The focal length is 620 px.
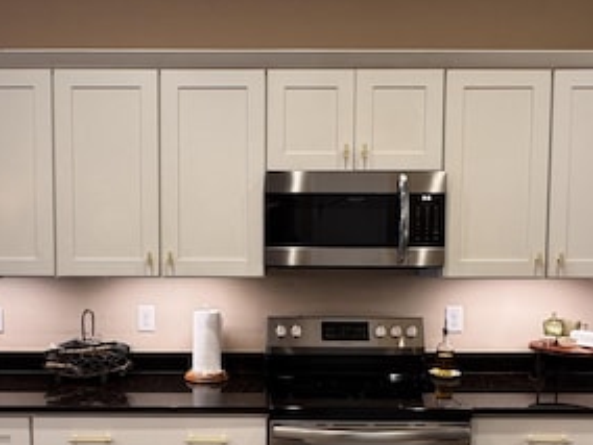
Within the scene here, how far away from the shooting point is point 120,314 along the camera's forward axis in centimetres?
303

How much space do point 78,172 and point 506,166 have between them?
6.21 feet

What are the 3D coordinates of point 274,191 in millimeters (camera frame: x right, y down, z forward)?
(-105, -124, 2733)

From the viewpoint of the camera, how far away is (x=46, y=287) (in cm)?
301

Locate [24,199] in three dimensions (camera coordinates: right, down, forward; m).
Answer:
(-1.23, -0.10, 2.73)

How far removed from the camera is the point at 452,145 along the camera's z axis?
9.41 feet

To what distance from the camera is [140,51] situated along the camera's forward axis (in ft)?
8.98

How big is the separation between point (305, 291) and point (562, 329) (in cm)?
121

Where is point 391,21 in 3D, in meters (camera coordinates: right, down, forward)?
(0.44, -0.94, 3.17)

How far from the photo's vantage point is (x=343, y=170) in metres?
2.80

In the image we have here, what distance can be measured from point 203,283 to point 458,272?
47.1 inches

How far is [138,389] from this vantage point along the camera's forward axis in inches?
104

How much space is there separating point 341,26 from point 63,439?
7.46 ft

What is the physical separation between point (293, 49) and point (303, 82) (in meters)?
0.31

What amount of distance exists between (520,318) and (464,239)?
61 cm

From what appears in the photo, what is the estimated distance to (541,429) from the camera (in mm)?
2485

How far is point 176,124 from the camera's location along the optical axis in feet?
9.12

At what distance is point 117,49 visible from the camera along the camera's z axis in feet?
9.80
